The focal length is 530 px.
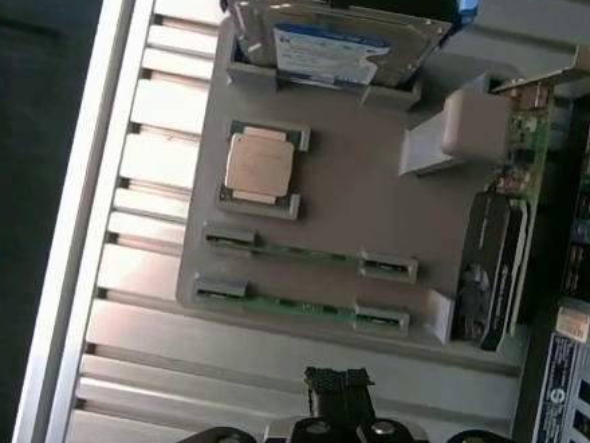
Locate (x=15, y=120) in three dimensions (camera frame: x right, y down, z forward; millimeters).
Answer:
(-650, -236, 1229)

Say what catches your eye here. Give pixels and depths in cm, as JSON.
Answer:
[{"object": "square silver processor", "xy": [259, 161], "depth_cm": 35.6}, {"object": "upright expansion card", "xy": [492, 267], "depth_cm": 30.4}, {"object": "blue-labelled hard drive", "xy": [331, 31], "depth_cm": 25.1}]

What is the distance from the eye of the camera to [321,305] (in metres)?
0.37

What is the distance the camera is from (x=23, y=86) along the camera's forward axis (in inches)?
48.33

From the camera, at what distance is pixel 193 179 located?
0.37 metres

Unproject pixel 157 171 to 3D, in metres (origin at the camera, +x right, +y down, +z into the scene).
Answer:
(-0.098, -0.036, 0.378)

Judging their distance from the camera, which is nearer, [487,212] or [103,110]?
[487,212]

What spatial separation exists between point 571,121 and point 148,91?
30.1 centimetres

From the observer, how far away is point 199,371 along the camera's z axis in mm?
384

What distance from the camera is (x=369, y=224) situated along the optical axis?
1.214ft

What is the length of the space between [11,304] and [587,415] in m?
1.23

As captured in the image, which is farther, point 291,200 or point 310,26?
point 291,200

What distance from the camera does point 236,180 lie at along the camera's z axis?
35.7 centimetres

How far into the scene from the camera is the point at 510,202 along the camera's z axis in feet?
1.00

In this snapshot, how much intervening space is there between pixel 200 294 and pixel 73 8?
113.0 centimetres

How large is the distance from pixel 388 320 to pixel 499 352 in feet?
0.30

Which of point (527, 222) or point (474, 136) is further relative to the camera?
point (527, 222)

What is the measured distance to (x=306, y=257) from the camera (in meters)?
0.37
